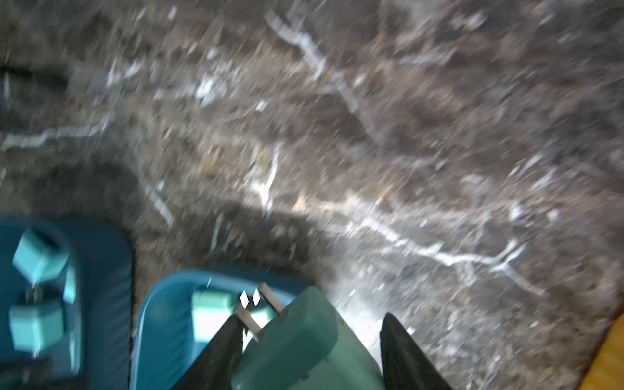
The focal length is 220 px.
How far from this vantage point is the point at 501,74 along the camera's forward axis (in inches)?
7.71

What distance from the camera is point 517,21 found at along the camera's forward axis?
0.192 metres

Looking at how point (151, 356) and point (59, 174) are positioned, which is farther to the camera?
point (59, 174)

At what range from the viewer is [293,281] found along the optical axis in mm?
220

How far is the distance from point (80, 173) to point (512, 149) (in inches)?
18.27

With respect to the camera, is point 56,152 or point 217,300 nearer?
point 217,300

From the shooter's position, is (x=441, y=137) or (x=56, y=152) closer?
(x=441, y=137)

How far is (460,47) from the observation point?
7.83 inches

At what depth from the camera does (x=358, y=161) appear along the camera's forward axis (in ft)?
0.711

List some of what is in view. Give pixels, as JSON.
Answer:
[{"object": "pale mint green cube plug", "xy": [304, 341]}]

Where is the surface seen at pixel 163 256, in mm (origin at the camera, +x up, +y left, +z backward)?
(-63, 168, -253)

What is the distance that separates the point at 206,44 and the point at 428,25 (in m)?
0.220

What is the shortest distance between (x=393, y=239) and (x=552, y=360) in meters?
0.176

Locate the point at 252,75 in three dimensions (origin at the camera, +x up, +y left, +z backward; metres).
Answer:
(0.118, 0.059, -0.227)

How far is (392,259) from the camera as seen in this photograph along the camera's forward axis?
217mm

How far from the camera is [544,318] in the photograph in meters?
0.201

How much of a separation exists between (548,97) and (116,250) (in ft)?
1.439

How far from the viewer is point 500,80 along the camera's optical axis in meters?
0.196
